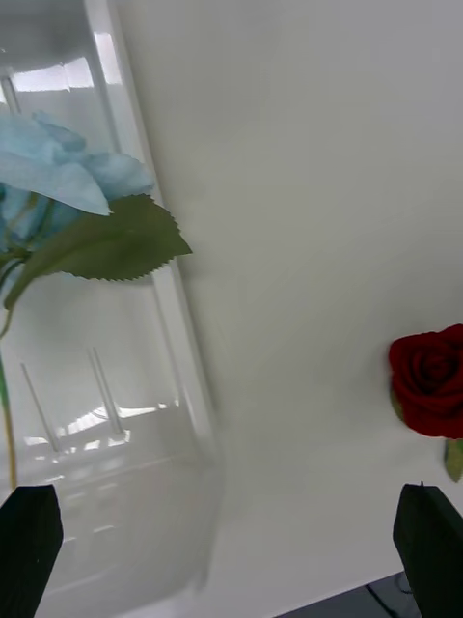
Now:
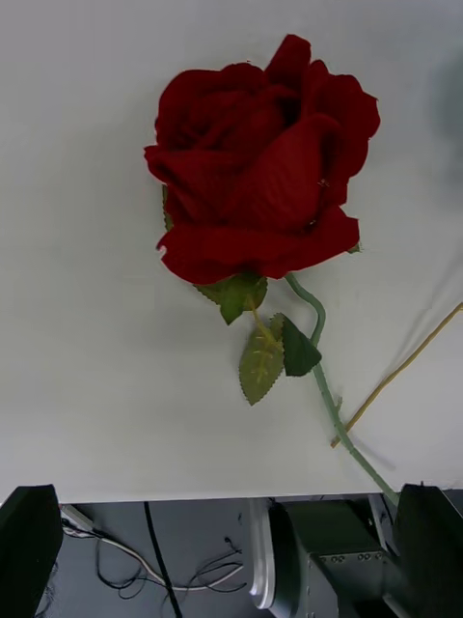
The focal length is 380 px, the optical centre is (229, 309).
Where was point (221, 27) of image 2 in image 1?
[403, 311]
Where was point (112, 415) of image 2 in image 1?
[385, 516]
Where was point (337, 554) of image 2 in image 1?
out of view
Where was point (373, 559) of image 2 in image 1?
out of view
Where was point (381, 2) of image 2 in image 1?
out of view
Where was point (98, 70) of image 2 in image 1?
[355, 351]
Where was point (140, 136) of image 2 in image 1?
[377, 369]
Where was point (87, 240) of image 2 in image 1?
[360, 425]
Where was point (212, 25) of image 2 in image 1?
[399, 313]
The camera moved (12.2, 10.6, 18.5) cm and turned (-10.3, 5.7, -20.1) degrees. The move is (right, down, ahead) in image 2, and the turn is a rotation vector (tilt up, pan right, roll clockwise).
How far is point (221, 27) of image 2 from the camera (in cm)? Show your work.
Same point in image 1: (403, 311)
Lens distortion: small
With the camera's turn undone = (403, 311) rotated by (10.3, -5.7, 20.1) degrees = (361, 296)
Shift in y = 296 - 27 = 269 px
Pixels from centre = 296 - 309 = -13 px
Depth = (focal length * move down - pixels from centre * move ahead) / shift = (380 * 10.6 - (-13) * 18.5) / 269 = (4028 - (-240.5)) / 269 = 4268.5 / 269 = 15.9 cm
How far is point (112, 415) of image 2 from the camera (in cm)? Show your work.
Same point in image 1: (385, 516)
Lens distortion: small
With the camera's turn undone = (385, 516) rotated by (10.3, -5.7, 20.1) degrees = (272, 461)
Shift in x = 272 - 112 = 160 px
Pixels from centre = 272 - 229 = 43 px
Depth = (focal length * move right - pixels from centre * move ahead) / shift = (380 * 12.2 - 43 * 18.5) / 160 = (4636 - 795.5) / 160 = 3840.5 / 160 = 24.0 cm
